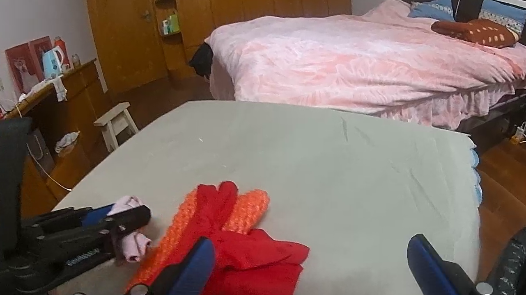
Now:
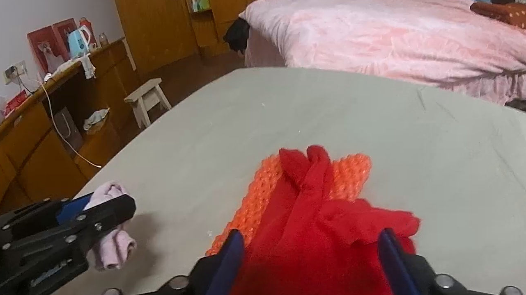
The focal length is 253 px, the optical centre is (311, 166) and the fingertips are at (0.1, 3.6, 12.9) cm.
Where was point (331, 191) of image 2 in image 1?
[226, 223]
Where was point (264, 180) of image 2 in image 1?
[185, 212]
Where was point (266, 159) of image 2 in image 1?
[189, 193]
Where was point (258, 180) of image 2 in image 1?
[181, 211]
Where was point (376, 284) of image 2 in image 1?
out of view
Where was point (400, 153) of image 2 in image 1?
[308, 184]
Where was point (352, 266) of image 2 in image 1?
[232, 288]
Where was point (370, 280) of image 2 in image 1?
out of view
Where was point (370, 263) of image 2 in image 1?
[245, 284]
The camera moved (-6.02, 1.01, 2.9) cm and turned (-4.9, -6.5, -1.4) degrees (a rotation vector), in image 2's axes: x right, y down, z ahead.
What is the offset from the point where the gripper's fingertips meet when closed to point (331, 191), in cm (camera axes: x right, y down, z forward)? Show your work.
In image 1: (226, 223)
Lens distortion: too large to triangulate
Estimated depth ≈ 16.3 cm
Right of the camera = (x − centre x) × depth / focal length = (331 − 311) × 16.3 / 253 = 1.3 cm
Down from the camera = (y − centre y) × depth / focal length = (191 − 166) × 16.3 / 253 = 1.6 cm
Offset = (right, down, depth) − fingertips = (1.3, 1.6, 16.3) − (0.1, 3.6, 12.9) = (1.2, -2.0, 3.4) cm
Is that point where the fingertips would close? no
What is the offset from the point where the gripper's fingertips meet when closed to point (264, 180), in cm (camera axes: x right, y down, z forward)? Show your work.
In image 1: (185, 212)
Lens distortion: too large to triangulate
Estimated depth ≈ 21.5 cm
Right of the camera = (x − centre x) × depth / focal length = (264 − 311) × 21.5 / 253 = -4.0 cm
Down from the camera = (y − centre y) × depth / focal length = (180 − 166) × 21.5 / 253 = 1.2 cm
Offset = (right, down, depth) − fingertips = (-4.0, 1.2, 21.5) − (0.1, 3.6, 12.9) = (-4.1, -2.4, 8.6) cm
Is that point where the fingertips would close? no
